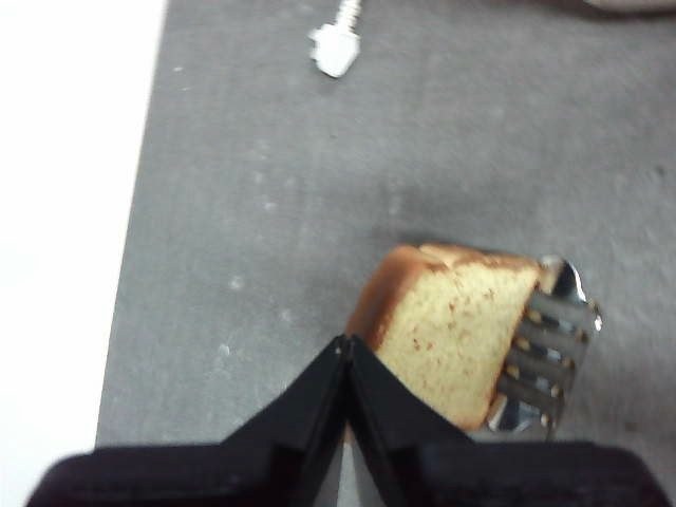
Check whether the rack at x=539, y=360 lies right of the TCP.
Yes.
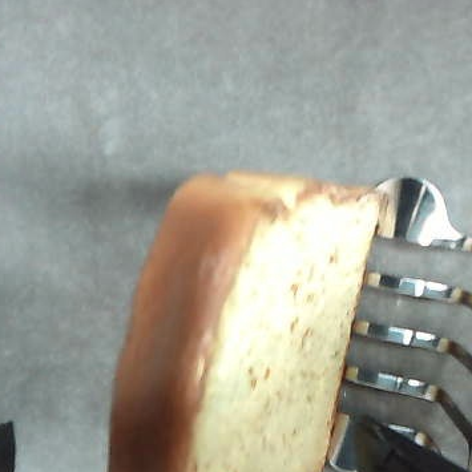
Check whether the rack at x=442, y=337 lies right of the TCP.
Yes.
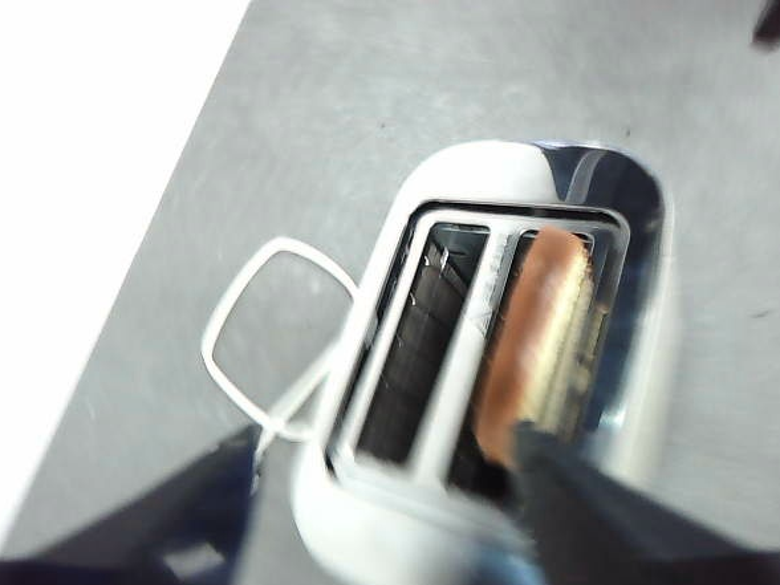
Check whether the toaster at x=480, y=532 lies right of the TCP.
Yes.
